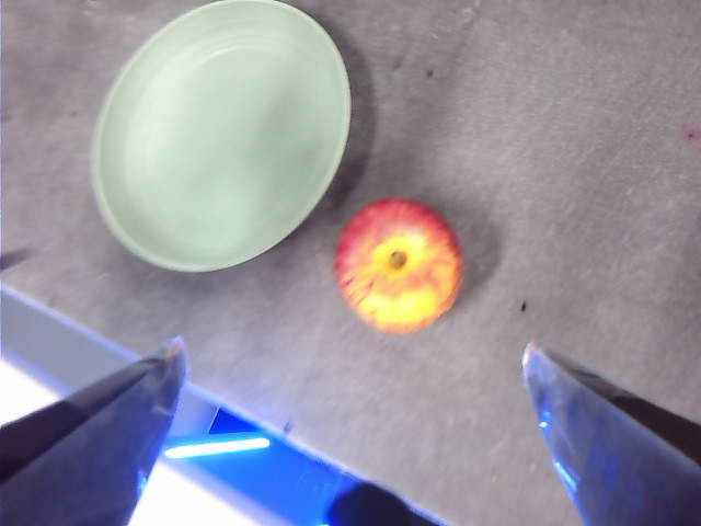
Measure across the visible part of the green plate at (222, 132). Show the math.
True span: about 20.3 cm
Opposite edges: (118, 237), (323, 32)
Span in pixels = sqrt((323 - 118)^2 + (237 - 32)^2) = 290 px
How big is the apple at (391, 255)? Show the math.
True span: about 6.8 cm
Opposite edges: (357, 213), (440, 314)
Span in pixels = sqrt((440 - 357)^2 + (314 - 213)^2) = 131 px
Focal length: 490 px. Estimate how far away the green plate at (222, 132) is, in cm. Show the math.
Depth = focal length * true span / span in pixels = 490 * 20.3 / 290 = 34.3 cm
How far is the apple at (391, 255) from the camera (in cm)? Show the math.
Depth = focal length * true span / span in pixels = 490 * 6.8 / 131 = 25.4 cm
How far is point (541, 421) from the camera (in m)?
0.107
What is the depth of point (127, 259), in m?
0.376
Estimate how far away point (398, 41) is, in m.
0.346
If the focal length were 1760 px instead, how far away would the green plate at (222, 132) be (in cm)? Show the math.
Depth = focal length * true span / span in pixels = 1760 * 20.3 / 290 = 123.2 cm
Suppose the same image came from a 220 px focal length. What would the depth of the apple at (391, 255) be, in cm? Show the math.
Depth = focal length * true span / span in pixels = 220 * 6.8 / 131 = 11.4 cm
